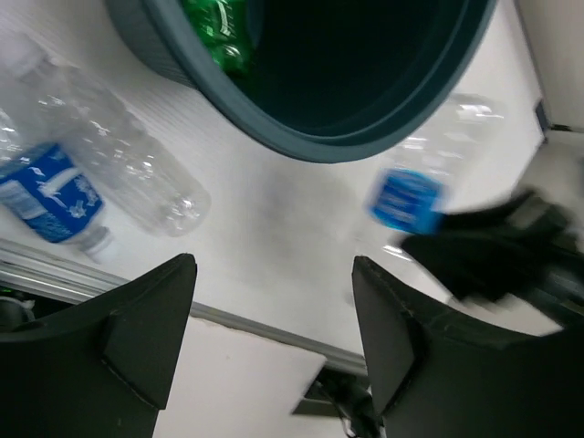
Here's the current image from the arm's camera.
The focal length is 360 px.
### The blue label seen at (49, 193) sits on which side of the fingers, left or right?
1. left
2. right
1.

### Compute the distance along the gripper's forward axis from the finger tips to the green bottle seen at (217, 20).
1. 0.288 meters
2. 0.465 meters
1.

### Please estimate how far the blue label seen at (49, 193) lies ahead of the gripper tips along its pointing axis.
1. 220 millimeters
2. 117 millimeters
2.

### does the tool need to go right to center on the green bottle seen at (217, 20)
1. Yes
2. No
2.

